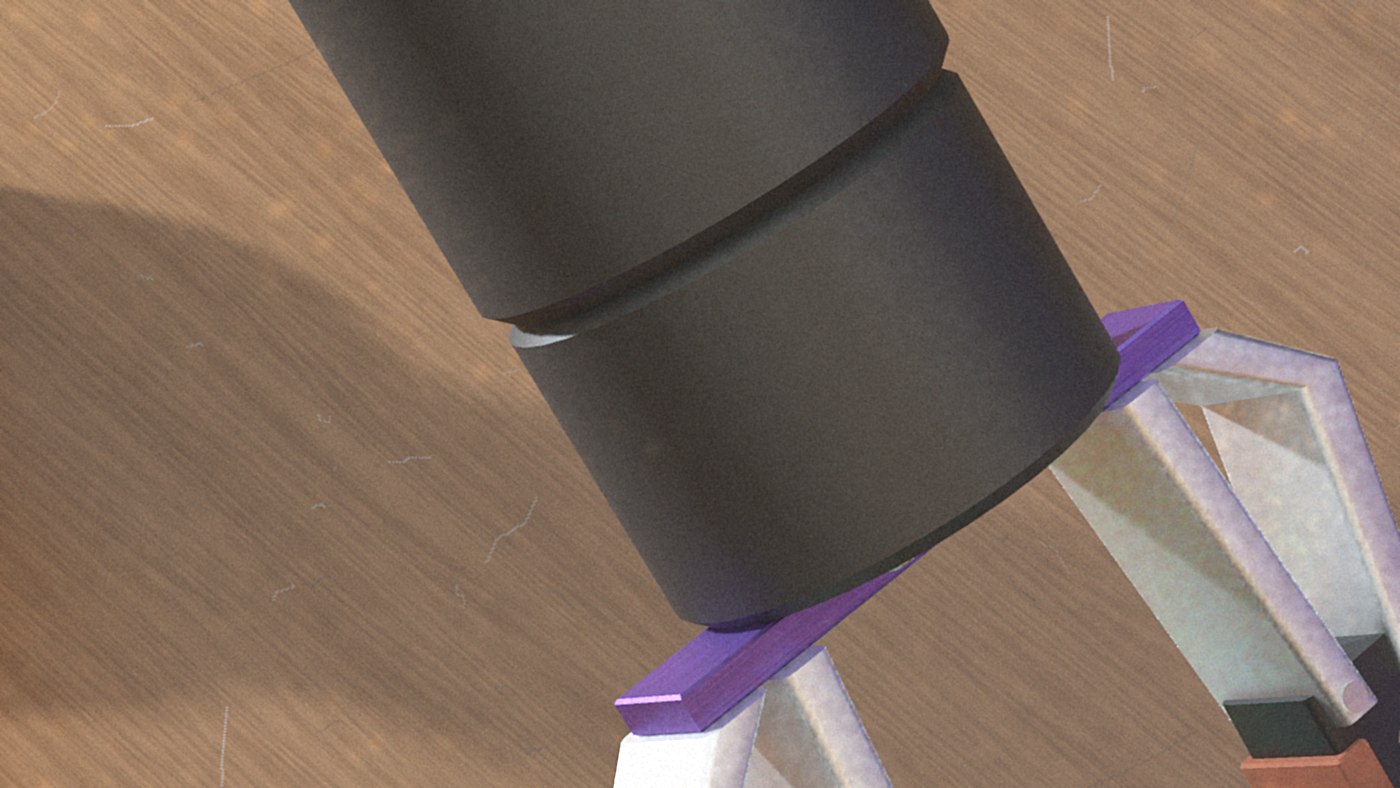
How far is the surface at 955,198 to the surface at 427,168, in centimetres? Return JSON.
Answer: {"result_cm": 6.9}
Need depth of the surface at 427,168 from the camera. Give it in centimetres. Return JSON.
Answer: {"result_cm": 59.9}
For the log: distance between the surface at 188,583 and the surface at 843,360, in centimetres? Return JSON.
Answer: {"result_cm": 46.2}
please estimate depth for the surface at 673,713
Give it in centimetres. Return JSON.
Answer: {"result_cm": 60.5}
